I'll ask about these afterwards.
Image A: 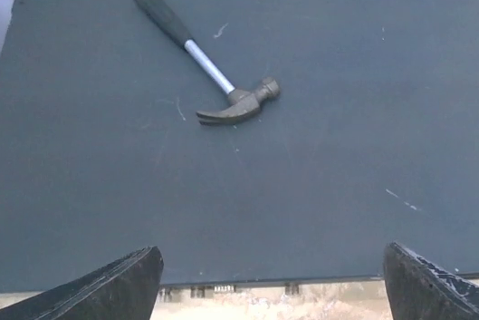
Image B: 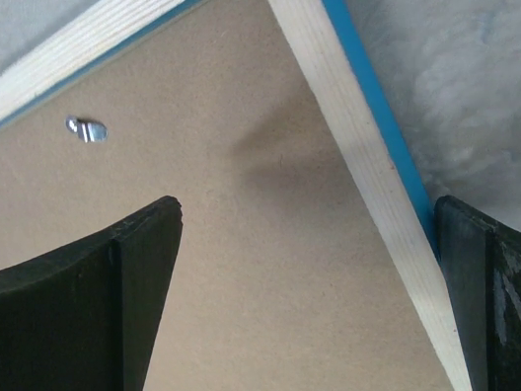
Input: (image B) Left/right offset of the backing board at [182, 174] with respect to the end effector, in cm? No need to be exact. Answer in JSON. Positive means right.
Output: {"right_cm": -5}
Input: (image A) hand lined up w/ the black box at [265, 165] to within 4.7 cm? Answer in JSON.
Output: {"answer": false}
